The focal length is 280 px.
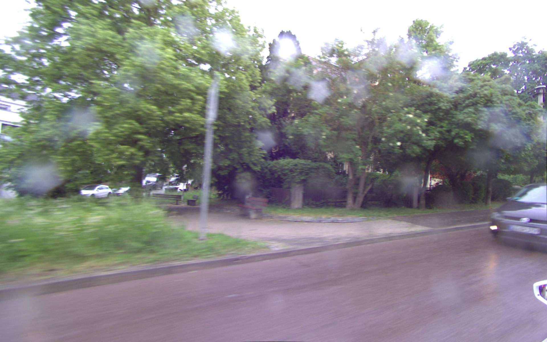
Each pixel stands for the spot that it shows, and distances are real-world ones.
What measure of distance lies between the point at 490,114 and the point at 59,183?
2246cm

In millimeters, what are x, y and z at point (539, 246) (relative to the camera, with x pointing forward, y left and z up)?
(6298, -5929, -1583)

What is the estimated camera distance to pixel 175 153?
41.2 feet

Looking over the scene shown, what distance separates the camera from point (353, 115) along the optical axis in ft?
35.2

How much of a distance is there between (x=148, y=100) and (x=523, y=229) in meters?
11.6

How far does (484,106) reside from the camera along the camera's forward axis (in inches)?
400

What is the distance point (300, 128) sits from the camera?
10418 millimetres

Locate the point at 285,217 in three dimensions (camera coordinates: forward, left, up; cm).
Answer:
(988, -34, -150)

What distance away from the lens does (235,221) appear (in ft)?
30.5

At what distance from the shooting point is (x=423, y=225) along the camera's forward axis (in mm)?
8243

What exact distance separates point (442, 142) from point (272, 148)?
35.3 ft

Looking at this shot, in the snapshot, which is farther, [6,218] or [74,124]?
[74,124]

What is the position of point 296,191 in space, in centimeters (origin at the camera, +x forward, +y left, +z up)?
(1270, -93, -81)

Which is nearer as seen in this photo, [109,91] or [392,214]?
[109,91]

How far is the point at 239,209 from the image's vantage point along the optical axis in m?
11.7

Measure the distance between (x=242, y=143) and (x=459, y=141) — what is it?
9.52m

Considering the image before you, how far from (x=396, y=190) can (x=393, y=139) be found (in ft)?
18.5

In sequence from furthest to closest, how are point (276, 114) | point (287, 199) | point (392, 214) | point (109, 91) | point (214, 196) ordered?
1. point (214, 196)
2. point (276, 114)
3. point (287, 199)
4. point (392, 214)
5. point (109, 91)

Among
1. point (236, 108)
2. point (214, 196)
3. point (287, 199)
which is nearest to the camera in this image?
point (287, 199)

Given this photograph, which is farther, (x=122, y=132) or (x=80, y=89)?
(x=80, y=89)

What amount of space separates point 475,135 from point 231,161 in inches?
401

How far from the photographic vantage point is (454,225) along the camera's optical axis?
27.5ft

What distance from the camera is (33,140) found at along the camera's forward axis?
10.8 m
